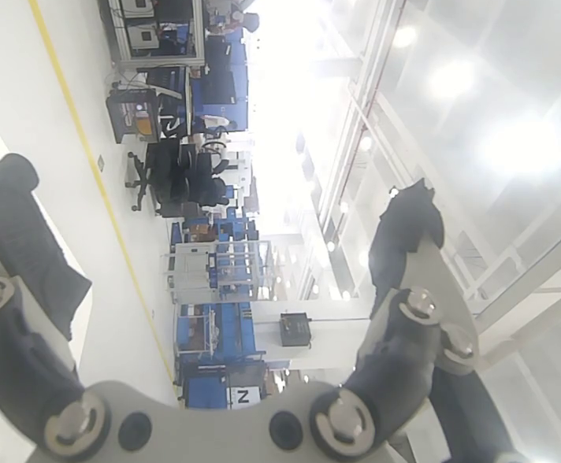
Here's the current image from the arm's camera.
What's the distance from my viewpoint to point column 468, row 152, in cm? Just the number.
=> 535.5
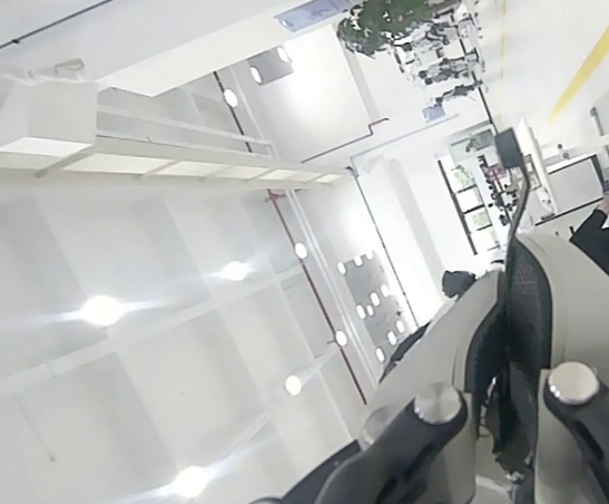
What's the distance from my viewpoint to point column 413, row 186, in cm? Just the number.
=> 708.1
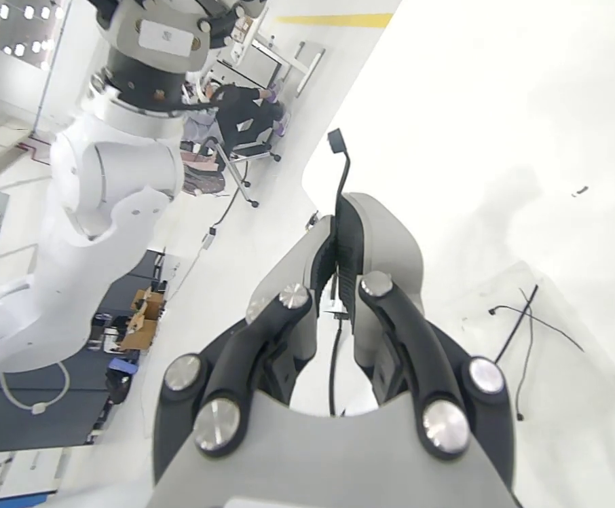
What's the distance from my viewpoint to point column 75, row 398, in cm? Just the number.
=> 441.3
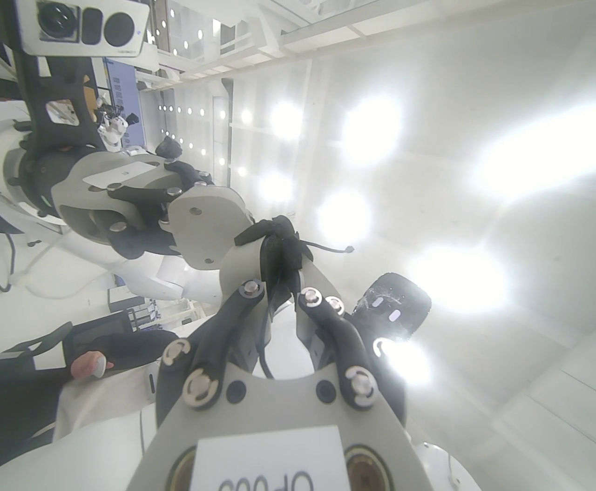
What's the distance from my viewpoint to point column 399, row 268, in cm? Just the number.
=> 409.1
